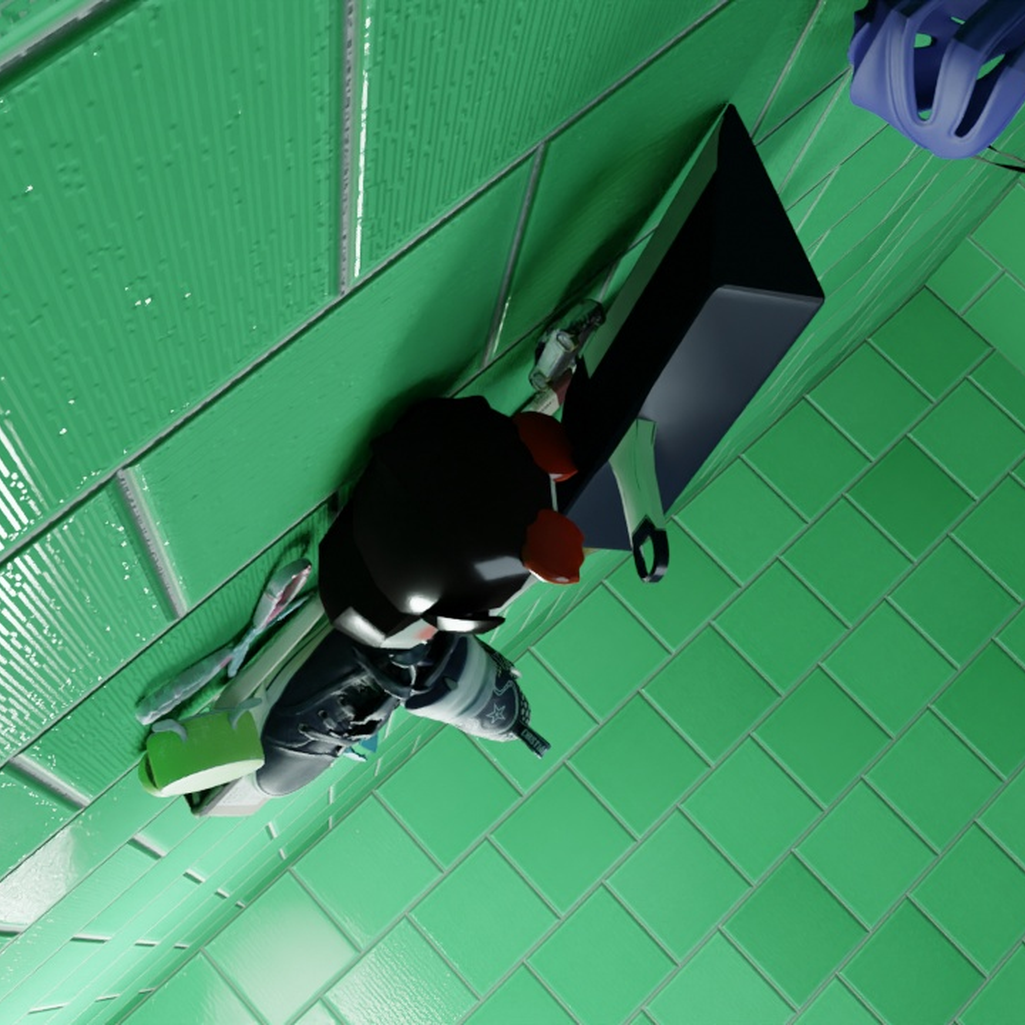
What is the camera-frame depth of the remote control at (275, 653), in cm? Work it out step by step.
Edges: (319, 598), (214, 709)
Physical span across the view ≈ 11.6 cm
Span in the image = sqrt((319 - 214)^2 + (709 - 598)^2) = 153 px
Focal length ≈ 1310 px
Depth = focal length * physical span / span in the image = 1310 * 11.6 / 153 = 99.3 cm
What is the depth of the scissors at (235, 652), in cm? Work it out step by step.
Edges: (146, 726), (312, 566)
Physical span across the view ≈ 15.9 cm
Span in the image = sqrt((312 - 146)^2 + (726 - 566)^2) = 231 px
Depth = focal length * physical span / span in the image = 1310 * 15.9 / 231 = 90.2 cm
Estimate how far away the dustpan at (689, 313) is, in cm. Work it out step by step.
Edges: (777, 192), (580, 530)
Physical span across the view ≈ 23.4 cm
Span in the image = sqrt((777 - 580)^2 + (530 - 192)^2) = 391 px
Depth = focal length * physical span / span in the image = 1310 * 23.4 / 391 = 78.4 cm
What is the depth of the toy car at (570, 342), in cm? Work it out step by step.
Edges: (589, 301), (537, 393)
Physical span across the view ≈ 7.2 cm
Span in the image = sqrt((589 - 537)^2 + (393 - 301)^2) = 106 px
Depth = focal length * physical span / span in the image = 1310 * 7.2 / 106 = 89.0 cm
